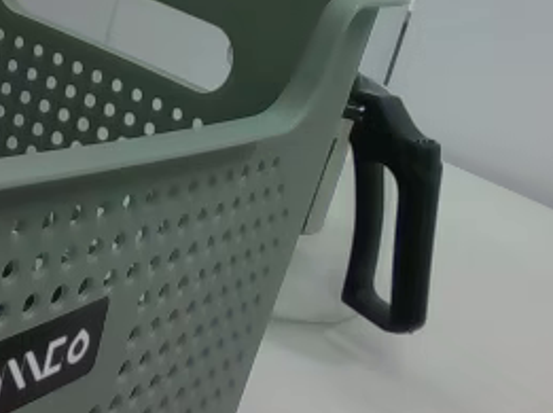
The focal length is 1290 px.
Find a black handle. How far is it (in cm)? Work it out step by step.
Location: (388, 142)
Endpoints: (388, 331), (396, 98)
Apparent span = √((396 − 388)² + (331 − 98)²) = 233 px
Physical span ≈ 11.0 cm
Depth = focal length × physical span / apparent span = 1290 × 11.0 / 233 = 60.9 cm
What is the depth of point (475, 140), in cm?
101.8
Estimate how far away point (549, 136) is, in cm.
98.6
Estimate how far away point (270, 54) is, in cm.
46.2
